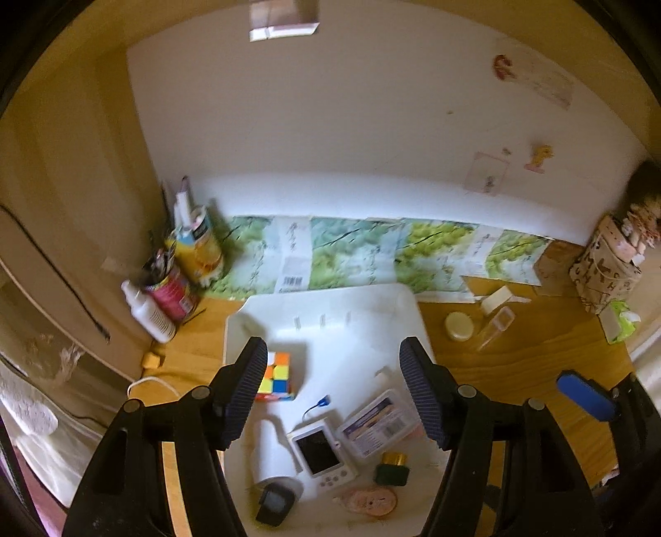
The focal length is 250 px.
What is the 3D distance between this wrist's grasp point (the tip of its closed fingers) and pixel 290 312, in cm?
23.3

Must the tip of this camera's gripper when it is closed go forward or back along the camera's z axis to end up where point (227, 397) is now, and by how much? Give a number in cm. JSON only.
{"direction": "back", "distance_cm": 5.7}

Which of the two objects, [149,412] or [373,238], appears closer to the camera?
[149,412]

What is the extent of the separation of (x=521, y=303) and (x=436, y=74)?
0.45 meters

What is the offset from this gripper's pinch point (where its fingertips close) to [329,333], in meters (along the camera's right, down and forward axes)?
(-0.004, 0.055, 0.255)

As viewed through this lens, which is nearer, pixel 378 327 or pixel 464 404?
pixel 464 404

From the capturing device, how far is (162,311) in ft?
1.17

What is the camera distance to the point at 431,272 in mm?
470

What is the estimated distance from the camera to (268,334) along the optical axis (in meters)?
0.38

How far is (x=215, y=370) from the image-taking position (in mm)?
343

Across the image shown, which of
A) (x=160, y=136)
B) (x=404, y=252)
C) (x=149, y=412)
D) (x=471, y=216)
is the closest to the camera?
(x=149, y=412)

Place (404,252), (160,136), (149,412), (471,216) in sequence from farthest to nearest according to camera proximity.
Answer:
(404,252), (471,216), (160,136), (149,412)

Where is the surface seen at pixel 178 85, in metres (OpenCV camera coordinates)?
(-0.218, -0.271, 0.234)

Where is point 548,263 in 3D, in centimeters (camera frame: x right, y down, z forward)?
(54.6, -3.2, 46.7)

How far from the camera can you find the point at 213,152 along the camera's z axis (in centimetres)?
32.7

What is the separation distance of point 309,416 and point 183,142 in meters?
0.45

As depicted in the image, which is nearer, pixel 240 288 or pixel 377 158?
pixel 377 158

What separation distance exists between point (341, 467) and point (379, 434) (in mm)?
63

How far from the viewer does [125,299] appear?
0.970 feet

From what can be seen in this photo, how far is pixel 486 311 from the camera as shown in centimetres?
39.4

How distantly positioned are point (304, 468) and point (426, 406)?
252 millimetres

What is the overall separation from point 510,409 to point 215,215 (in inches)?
18.79

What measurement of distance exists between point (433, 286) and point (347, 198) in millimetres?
227

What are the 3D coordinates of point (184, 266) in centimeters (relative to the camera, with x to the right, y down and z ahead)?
(-25.1, -1.7, 38.2)

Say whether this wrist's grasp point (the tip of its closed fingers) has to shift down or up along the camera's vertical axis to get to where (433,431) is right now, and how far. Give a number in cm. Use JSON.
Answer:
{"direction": "down", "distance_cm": 1.7}

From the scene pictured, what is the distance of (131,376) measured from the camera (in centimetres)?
29.6

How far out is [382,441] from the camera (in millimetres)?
244
